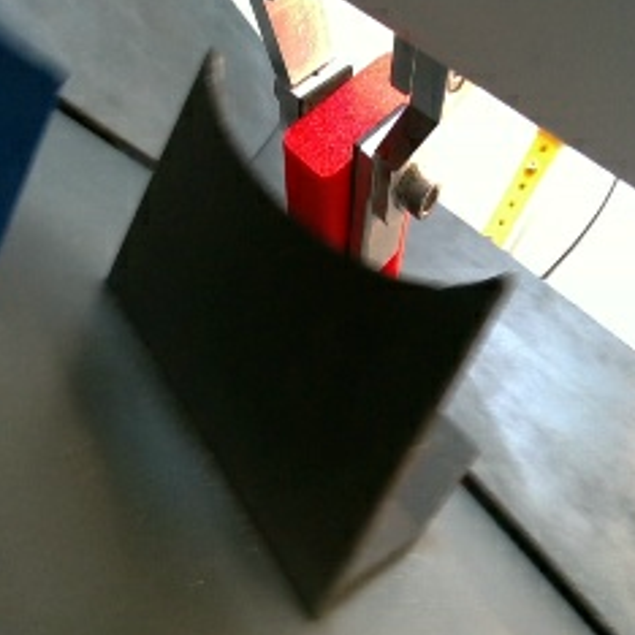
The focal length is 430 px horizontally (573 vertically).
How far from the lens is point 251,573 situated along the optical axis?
3.84 inches

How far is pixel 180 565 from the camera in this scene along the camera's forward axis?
0.086 m

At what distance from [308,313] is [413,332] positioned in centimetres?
2.9

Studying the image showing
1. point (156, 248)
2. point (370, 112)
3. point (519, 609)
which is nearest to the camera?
point (370, 112)

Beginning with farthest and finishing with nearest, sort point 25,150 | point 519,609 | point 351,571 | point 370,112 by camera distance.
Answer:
point 519,609 → point 370,112 → point 351,571 → point 25,150

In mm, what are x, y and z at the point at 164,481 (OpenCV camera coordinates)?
(-36, 29, 101)

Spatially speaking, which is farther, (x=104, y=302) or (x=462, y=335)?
(x=104, y=302)

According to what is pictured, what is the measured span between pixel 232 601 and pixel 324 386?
0.138ft

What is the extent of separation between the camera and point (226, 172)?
5.34 inches

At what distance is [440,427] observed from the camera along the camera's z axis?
18.6 cm

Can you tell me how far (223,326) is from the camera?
0.418 ft

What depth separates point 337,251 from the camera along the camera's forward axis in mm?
111

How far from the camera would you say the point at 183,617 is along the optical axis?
78mm

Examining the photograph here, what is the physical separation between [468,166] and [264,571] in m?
0.581

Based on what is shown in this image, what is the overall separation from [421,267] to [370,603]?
0.322 metres

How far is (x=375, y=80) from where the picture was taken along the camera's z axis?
0.440ft

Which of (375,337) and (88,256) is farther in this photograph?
(88,256)

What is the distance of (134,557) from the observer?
8.0 centimetres

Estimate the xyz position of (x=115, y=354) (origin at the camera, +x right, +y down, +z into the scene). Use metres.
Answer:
(-0.061, 0.008, 0.127)

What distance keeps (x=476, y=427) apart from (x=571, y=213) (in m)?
0.311

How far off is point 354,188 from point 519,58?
0.197 feet

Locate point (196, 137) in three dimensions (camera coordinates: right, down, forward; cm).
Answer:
(-4.1, -4.6, 14.5)

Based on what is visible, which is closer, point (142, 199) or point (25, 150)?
point (25, 150)
